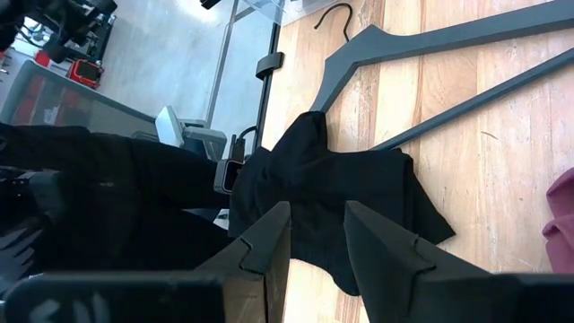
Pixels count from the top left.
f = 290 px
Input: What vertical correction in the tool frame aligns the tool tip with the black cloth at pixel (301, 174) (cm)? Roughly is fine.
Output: Down: 6 centimeters.
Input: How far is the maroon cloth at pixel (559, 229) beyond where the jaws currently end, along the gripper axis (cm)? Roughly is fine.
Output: 5 centimeters.
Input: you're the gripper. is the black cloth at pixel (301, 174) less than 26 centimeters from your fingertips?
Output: Yes.
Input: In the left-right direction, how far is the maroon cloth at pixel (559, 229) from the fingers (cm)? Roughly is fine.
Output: Right: 15 centimeters.
